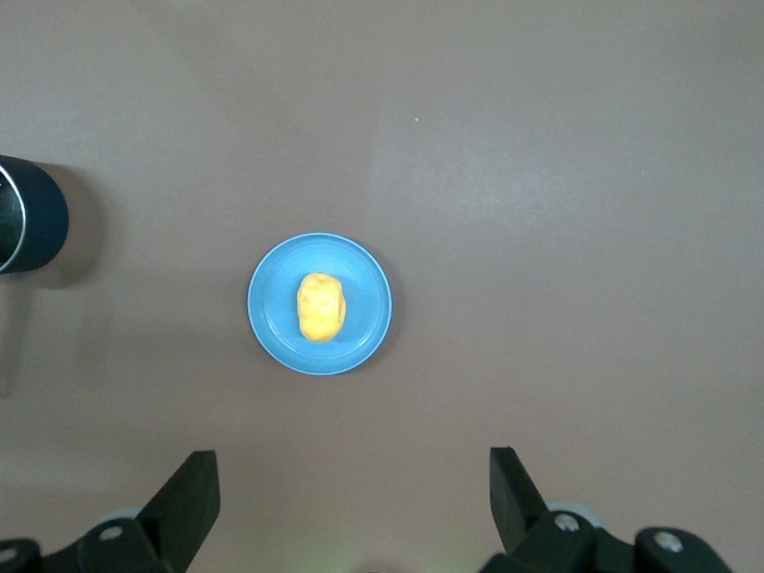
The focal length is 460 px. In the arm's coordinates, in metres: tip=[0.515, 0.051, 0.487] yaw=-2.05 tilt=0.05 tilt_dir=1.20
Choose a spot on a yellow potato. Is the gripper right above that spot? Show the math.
Yellow potato: at (319, 295)
Spot straight below the gripper: (391, 288)
Offset right in the image ≈ -0.091 m
Offset up in the image ≈ -0.002 m
Image right, in the arm's axes = (cos(yaw), sin(yaw)) = (cos(-2.05), sin(-2.05)) = (-0.461, -0.887)
Image up, in the arm's axes = (-sin(yaw), cos(yaw)) = (0.887, -0.461)
Move = offset right × image right + offset up × image up = -0.091 × (-0.461, -0.887) + (-0.002) × (0.887, -0.461) = (0.040, 0.082) m
Target = tip + move = (0.515, 0.051) + (0.040, 0.082) = (0.555, 0.133) m
Length of the move = √(0.040² + 0.082²) = 0.091 m
Lined up (within 0.02 m)? 0.091 ≥ 0.02, so no
